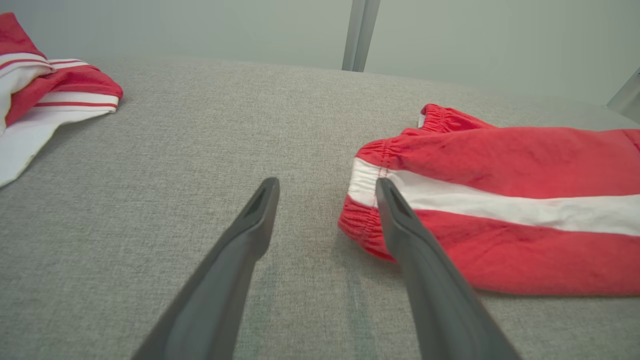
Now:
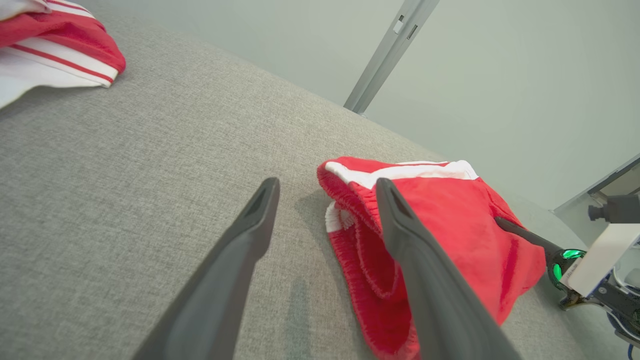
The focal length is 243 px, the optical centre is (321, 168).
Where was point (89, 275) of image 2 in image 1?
[128, 235]
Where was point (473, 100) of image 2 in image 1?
[472, 16]
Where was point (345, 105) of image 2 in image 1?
[342, 71]
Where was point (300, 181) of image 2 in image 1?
[287, 135]
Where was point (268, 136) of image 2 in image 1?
[252, 109]
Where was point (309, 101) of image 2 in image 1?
[290, 72]
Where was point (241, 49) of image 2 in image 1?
[230, 56]
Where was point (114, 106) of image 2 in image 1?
[122, 123]
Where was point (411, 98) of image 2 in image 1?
[405, 39]
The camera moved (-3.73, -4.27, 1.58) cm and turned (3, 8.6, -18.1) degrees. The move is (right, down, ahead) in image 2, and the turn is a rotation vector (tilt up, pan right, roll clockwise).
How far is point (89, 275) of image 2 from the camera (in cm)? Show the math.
In image 1: (128, 235)
Lens distortion: too large to triangulate
Depth ≈ 10.2 cm
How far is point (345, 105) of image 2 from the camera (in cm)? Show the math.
In image 1: (342, 71)
Lens distortion: small
With the camera's turn undone = (342, 71) rotated by (-3, -8.6, 18.1) degrees = (332, 92)
Disparity in x = 332 - 345 = -13 px
Pixels from centre = 332 - 321 = 11 px
Depth = (focal length * move right - pixels from centre * move ahead) / disparity = (243 * (-3.73) - 11 * 1.58) / (-13) = (-906.39 - 17.38) / (-13) = -923.77 / (-13) = 71.1 cm
